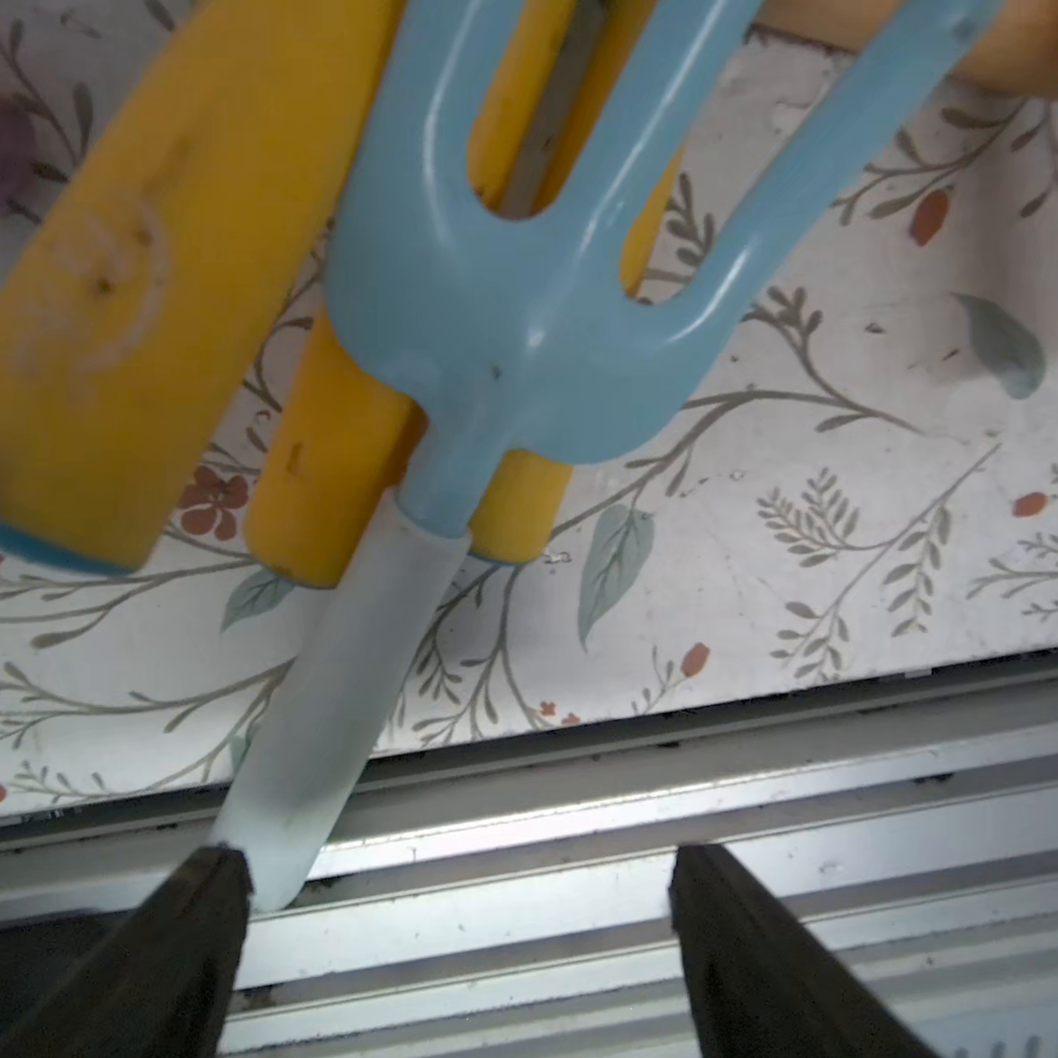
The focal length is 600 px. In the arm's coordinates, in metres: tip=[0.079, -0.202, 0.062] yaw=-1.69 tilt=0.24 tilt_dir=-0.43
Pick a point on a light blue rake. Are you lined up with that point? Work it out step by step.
Light blue rake: at (521, 310)
Where the gripper would land: (458, 704)
Gap right in the picture ≈ 0.007 m
Gap up in the picture ≈ 0.080 m
Picture right, in the arm's axes = (cos(yaw), sin(yaw)) = (cos(-1.69), sin(-1.69)) = (-0.119, -0.993)
Picture up, in the arm's axes = (-sin(yaw), cos(yaw)) = (0.993, -0.119)
Move = gap right × picture right + gap up × picture up = 0.007 × (-0.119, -0.993) + 0.080 × (0.993, -0.119) = (0.079, -0.016) m
Target = tip + move = (0.079, -0.202) + (0.079, -0.016) = (0.158, -0.218) m
Length of the move = √(0.079² + (-0.016)²) = 0.081 m
Lined up (within 0.02 m)? 0.081 ≥ 0.02, so no
